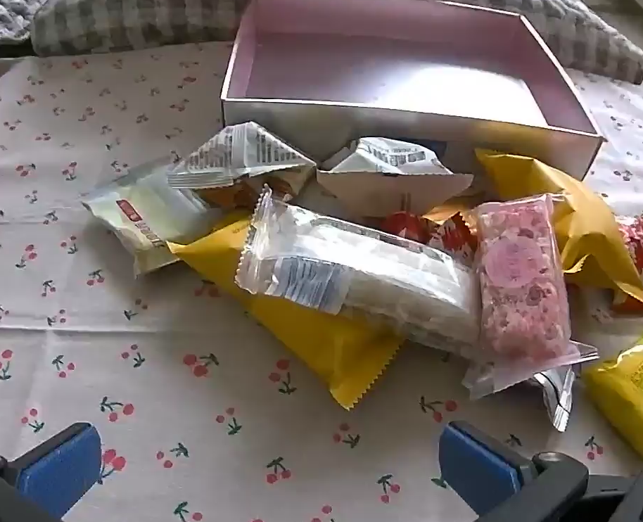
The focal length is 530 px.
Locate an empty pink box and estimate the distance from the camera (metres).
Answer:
(385, 65), 0.428 metres

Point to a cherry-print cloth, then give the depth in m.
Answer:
[6, 389], 0.230 m

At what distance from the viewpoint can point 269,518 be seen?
19.9 centimetres

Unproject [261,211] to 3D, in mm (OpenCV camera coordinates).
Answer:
(-26, -22, 227)

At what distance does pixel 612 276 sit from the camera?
0.24 meters

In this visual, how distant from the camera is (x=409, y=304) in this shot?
22.2 cm

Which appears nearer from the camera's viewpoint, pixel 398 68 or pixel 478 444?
pixel 478 444

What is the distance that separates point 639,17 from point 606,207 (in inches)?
73.65

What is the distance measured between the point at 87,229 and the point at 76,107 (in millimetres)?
156

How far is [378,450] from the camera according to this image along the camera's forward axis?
8.62 inches

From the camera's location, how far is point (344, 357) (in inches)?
8.63

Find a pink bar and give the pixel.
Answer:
[519,276]

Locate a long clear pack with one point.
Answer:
(359,276)

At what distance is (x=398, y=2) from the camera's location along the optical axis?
43.7 cm

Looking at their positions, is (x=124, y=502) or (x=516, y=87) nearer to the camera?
(x=124, y=502)

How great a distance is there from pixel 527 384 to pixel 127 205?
0.25 metres

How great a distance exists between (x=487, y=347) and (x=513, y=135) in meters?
0.16

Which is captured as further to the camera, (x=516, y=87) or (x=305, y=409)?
(x=516, y=87)

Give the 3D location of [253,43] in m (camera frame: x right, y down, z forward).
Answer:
(-0.055, -0.189, 0.423)

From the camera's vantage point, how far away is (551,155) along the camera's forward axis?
1.060 ft

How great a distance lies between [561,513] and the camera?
7.5 centimetres
